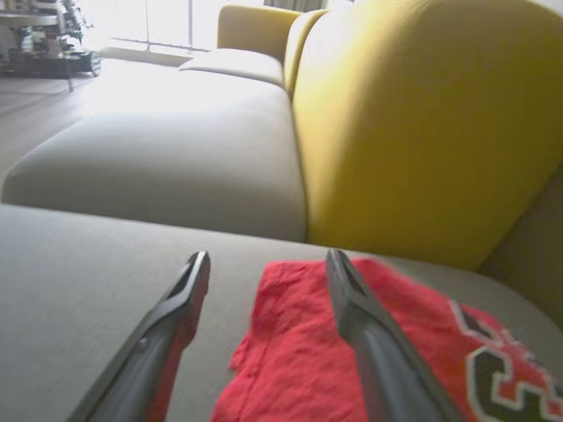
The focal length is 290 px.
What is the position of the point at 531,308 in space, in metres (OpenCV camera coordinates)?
(0.326, 0.127, 0.378)

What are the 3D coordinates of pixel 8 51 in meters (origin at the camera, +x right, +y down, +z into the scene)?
(-2.254, -1.332, 2.261)

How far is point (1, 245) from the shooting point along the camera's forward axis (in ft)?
0.90

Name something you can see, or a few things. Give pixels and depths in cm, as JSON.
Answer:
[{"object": "black white-outlined number", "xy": [509, 364], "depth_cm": 17.5}, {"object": "grey cushion", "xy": [4, 281], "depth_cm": 23.6}, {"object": "garment", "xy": [298, 357], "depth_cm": 17.7}]

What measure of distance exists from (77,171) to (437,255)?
2.077ft

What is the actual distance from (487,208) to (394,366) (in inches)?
18.72

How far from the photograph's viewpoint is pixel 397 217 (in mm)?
465

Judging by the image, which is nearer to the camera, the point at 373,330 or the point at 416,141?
the point at 373,330

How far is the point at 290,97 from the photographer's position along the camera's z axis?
1.49 metres

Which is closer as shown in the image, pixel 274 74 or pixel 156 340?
pixel 156 340

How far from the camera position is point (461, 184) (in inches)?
16.80

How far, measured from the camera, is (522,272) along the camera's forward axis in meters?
0.44

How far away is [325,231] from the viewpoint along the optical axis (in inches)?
20.14

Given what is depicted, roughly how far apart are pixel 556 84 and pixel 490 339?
347 mm

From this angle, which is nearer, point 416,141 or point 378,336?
point 378,336

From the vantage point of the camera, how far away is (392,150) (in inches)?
16.71

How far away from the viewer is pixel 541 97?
1.200ft

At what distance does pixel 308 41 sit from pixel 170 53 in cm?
282.7
